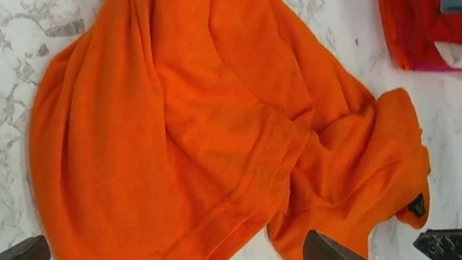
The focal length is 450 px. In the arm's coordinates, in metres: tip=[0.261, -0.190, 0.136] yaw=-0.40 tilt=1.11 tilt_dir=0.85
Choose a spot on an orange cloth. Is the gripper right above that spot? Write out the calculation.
Orange cloth: at (197, 123)
Spot straight below the gripper: (61, 249)
Gap right in the image ≈ 0.077 m
Gap up in the image ≈ 0.078 m
Image right, in the arm's axes = (cos(yaw), sin(yaw)) = (cos(-0.40), sin(-0.40)) = (0.921, -0.389)
Image up, in the arm's axes = (-sin(yaw), cos(yaw)) = (0.389, 0.921)
Move = gap right * image right + gap up * image up = 0.077 * (0.921, -0.389) + 0.078 * (0.389, 0.921) = (0.101, 0.042) m
New position = tip + move = (0.261, -0.190) + (0.101, 0.042) = (0.362, -0.148) m
Distance to move = sqrt(0.101^2 + 0.042^2) = 0.109 m
Lined up (within 0.02 m)? 0.109 >= 0.02, so no
